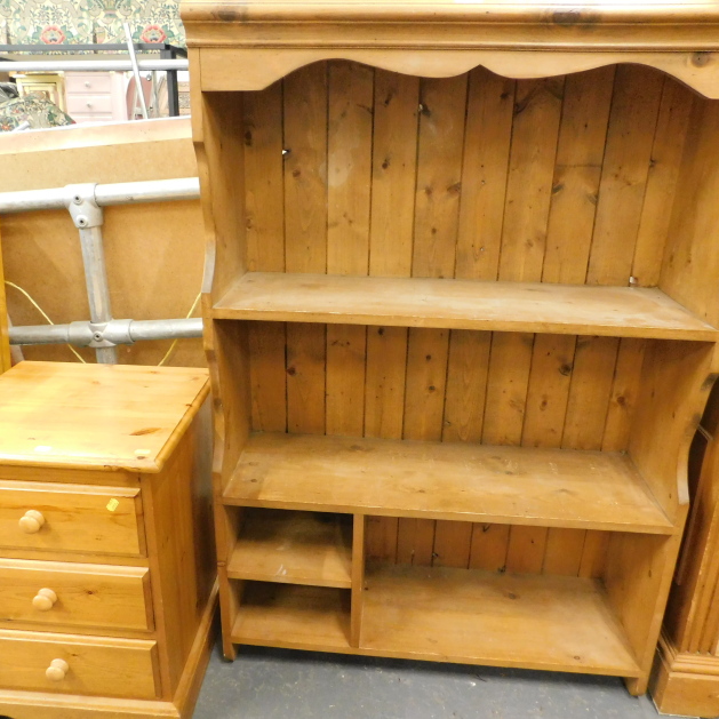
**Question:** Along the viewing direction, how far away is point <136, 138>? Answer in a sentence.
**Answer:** It's about 1.61 metres away.

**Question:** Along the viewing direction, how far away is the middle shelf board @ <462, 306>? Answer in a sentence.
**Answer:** It's about 1.31 metres away.

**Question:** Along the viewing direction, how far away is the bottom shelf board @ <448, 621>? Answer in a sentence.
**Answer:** It's about 1.56 metres away.

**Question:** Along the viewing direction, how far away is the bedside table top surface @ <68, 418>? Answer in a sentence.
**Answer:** It's about 1.32 metres away.

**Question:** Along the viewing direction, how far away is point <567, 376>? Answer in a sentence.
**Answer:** It's about 1.52 metres away.

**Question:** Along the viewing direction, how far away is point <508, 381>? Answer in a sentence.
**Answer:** It's about 1.53 metres away.

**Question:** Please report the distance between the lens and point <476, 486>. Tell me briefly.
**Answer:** Looks like 1.45 metres.

